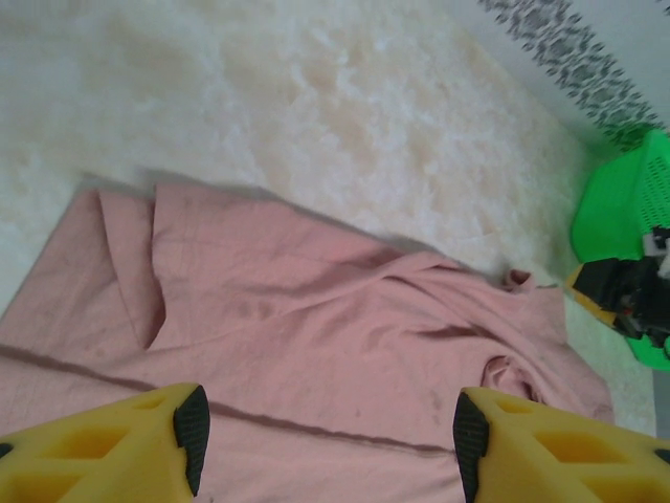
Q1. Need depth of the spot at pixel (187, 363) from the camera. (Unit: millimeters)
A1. 263 mm

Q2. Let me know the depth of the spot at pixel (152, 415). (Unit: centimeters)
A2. 7.5 cm

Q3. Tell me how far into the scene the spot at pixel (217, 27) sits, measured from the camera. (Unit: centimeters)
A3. 31.7 cm

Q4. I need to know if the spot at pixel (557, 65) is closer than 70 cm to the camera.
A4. Yes

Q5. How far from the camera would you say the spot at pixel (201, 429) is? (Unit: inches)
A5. 3.6 in

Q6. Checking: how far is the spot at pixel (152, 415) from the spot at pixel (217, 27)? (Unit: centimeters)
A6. 32.2 cm

